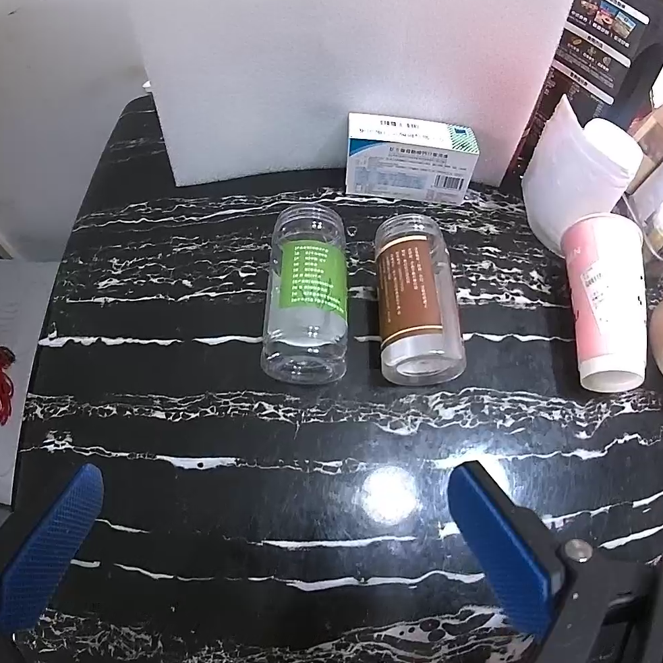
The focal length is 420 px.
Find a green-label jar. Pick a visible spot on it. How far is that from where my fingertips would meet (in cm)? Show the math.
Where the fingertips would meet: pixel (276, 444), depth ≈ 13.1 cm
Green-label jar: pixel (307, 295), depth ≈ 27.8 cm
Ahead = object depth − fingertip depth = 27.8 − 13.1 = 14.7 cm
Right of the fingertips ≈ 2.0 cm
Down from the fingertips ≈ -6.2 cm
Total distance = √(ahead² + right² + down²) = √(14.7² + 2.0² + (-6.2)²) = 16.1 cm
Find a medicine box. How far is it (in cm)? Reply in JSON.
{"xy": [410, 157], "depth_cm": 33.9}
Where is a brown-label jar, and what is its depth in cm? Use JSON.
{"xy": [417, 302], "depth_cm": 26.9}
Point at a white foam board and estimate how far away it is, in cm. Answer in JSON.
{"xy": [339, 52], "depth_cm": 28.5}
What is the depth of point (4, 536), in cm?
6.9
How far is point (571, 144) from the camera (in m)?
0.27
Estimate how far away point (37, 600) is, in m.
0.07
